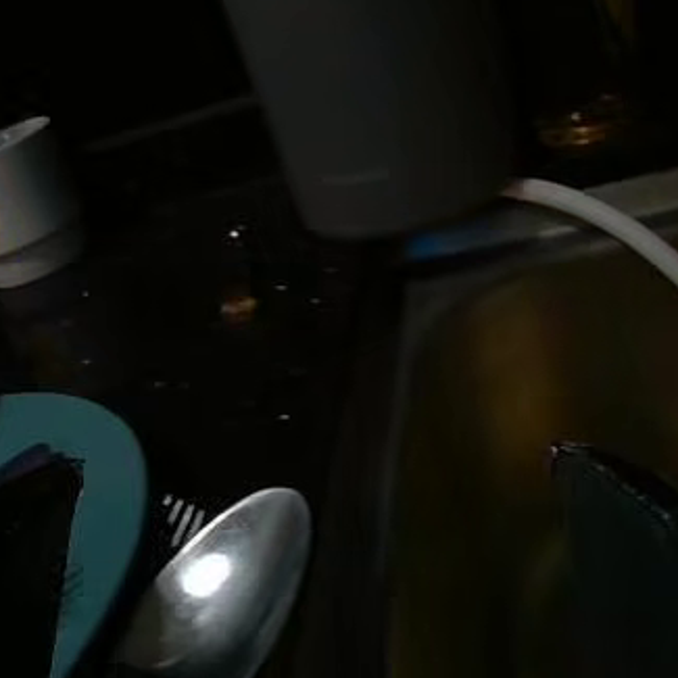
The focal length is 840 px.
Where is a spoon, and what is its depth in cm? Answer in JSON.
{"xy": [209, 601], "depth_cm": 18.8}
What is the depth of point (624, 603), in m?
0.090
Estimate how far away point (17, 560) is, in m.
0.084
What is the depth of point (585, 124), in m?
0.403
